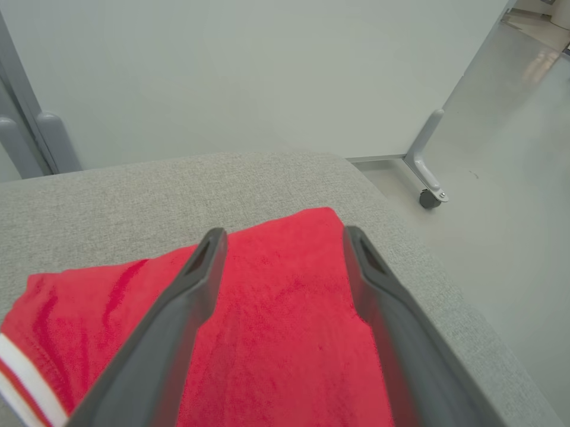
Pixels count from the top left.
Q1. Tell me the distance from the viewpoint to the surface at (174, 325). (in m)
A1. Roughly 0.070 m

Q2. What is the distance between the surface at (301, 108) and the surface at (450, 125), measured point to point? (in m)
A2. Roughly 0.926 m

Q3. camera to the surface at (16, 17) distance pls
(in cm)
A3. Roughly 39.4 cm

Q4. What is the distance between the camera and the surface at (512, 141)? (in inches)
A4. Roughly 51.1 in

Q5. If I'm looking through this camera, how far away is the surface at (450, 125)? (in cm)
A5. Roughly 131.9 cm

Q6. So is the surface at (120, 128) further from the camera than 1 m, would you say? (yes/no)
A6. No

